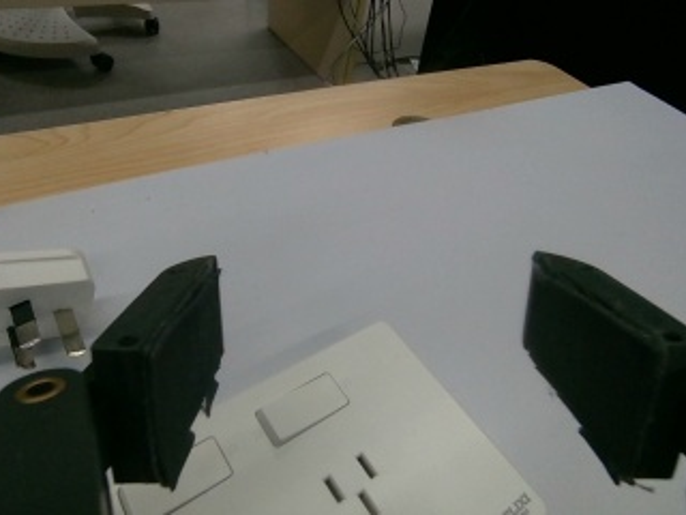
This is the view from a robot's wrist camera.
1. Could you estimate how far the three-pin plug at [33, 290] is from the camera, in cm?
Roughly 15.5 cm
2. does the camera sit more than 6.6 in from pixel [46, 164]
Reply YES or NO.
YES
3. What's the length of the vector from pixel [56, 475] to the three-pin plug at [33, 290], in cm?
Roughly 13.0 cm
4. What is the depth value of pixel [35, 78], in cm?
Roughly 143.2 cm
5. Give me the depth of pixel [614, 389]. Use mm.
Roughly 76 mm
